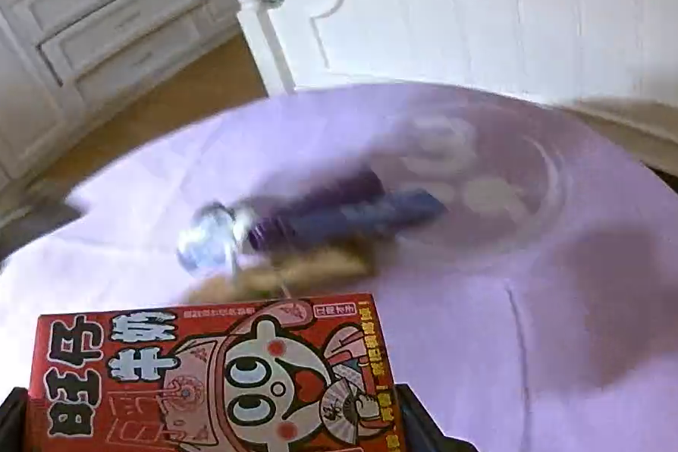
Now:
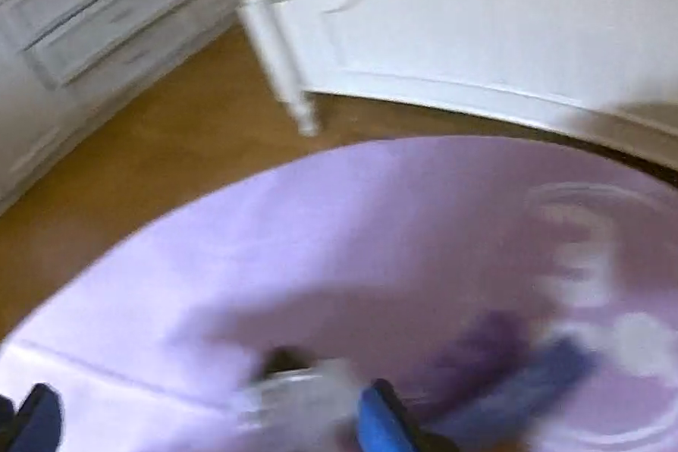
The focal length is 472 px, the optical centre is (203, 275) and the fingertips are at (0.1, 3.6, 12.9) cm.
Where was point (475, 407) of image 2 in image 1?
[335, 214]
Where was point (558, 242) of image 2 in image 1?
[426, 136]
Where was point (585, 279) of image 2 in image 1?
[446, 157]
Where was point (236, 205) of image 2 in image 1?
[199, 134]
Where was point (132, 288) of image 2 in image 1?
[116, 189]
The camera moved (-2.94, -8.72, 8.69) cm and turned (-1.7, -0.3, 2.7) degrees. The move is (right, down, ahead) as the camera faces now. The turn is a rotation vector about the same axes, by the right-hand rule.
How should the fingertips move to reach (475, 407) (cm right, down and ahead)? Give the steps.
Match in image 1: (335, 214)
Lens distortion: too large to triangulate
Depth by eye ≈ 15.2 cm
Right of the camera ≈ 10.3 cm
Down from the camera ≈ 5.0 cm
From the fingertips = (right, down, depth) - fingertips = (10.3, 5.0, 15.2) - (0.1, 3.6, 12.9) = (10.2, 1.4, 2.3) cm
Between the fingers? no
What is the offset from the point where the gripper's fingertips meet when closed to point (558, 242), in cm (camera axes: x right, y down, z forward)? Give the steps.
Match in image 1: (426, 136)
Lens distortion: too large to triangulate
Depth by eye ≈ 18.2 cm
Right of the camera ≈ 17.4 cm
Down from the camera ≈ -1.6 cm
From the fingertips = (right, down, depth) - fingertips = (17.4, -1.6, 18.2) - (0.1, 3.6, 12.9) = (17.3, -5.2, 5.3) cm
Between the fingers? no
